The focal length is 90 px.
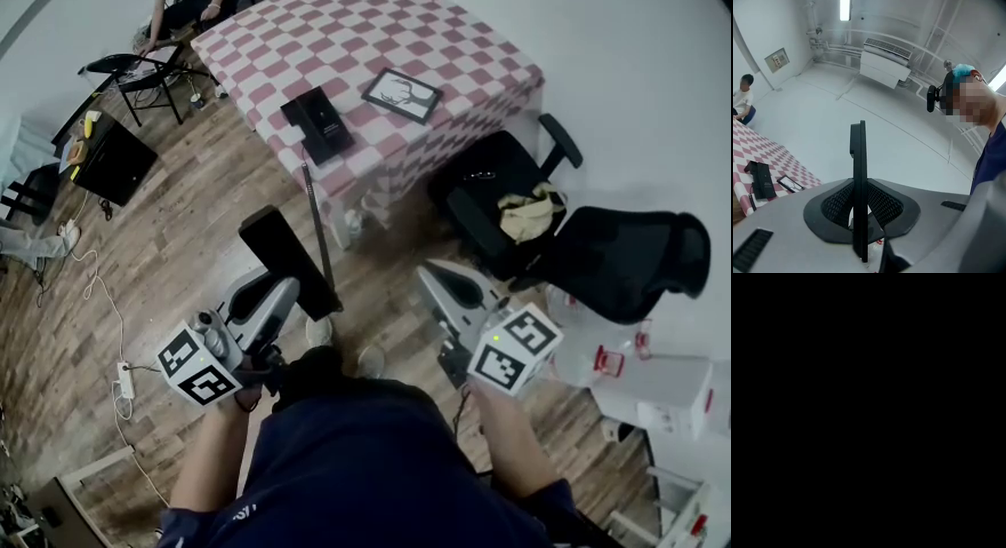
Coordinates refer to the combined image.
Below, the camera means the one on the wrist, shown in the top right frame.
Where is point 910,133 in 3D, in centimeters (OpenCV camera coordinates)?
(74.1, -5.5, 148.6)

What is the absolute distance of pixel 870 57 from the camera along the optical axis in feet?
4.203

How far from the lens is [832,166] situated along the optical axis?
1075 mm

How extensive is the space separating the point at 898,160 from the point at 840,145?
897 mm

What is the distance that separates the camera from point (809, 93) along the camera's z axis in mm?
1470

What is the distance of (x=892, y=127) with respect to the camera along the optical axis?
1.462 m

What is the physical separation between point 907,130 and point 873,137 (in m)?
0.649

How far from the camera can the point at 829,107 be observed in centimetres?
141.0

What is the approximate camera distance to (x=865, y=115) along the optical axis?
1465mm

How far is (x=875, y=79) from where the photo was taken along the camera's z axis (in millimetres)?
1618

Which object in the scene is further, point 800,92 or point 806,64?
point 806,64

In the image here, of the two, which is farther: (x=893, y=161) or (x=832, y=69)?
(x=832, y=69)

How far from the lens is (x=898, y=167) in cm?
123.1

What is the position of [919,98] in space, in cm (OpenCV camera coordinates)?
(125.2, -92.9, 191.3)

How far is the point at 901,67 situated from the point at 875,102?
801 millimetres

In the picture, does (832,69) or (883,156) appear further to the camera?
(832,69)

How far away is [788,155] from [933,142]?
243.8cm
